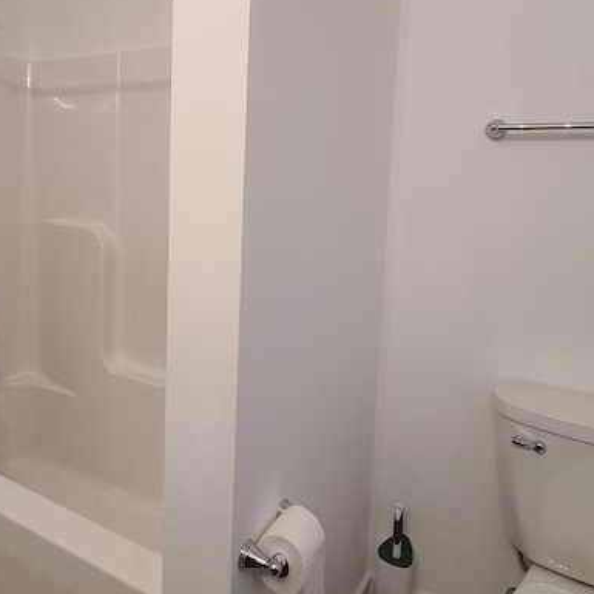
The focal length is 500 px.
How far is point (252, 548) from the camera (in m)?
0.819
